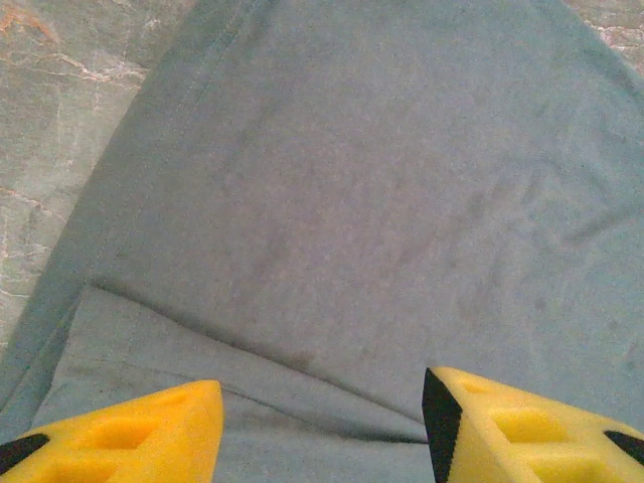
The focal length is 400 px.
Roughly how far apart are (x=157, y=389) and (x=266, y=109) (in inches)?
5.32

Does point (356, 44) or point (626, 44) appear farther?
point (626, 44)

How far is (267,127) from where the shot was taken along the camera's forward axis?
18.3 centimetres

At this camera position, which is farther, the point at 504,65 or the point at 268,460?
the point at 504,65

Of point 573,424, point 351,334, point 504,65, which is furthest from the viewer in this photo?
point 504,65

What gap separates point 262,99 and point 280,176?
0.119 feet

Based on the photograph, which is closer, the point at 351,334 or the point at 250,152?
the point at 250,152

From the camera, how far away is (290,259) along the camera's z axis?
190 millimetres

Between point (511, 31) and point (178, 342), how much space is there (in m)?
0.247

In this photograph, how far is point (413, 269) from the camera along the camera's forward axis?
0.214 m

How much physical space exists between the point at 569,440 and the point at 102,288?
16.5cm

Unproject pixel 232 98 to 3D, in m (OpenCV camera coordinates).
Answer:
(-0.038, -0.065, 0.177)

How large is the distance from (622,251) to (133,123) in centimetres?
31.2

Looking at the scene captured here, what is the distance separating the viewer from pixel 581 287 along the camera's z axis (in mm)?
259

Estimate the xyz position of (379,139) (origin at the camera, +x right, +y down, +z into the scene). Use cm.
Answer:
(3.2, -5.3, 20.3)

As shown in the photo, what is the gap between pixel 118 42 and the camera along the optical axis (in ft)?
0.526

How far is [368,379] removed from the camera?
0.208 metres

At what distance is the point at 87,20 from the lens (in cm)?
15.6

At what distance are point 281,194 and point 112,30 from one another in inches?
3.78

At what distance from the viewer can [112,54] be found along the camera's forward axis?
16.0cm

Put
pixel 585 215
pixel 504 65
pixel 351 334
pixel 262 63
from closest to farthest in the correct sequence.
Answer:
pixel 262 63 < pixel 351 334 < pixel 504 65 < pixel 585 215

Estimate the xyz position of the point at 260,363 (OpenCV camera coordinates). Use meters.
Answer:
(-0.027, 0.058, 0.188)

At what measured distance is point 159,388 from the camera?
6.83 inches
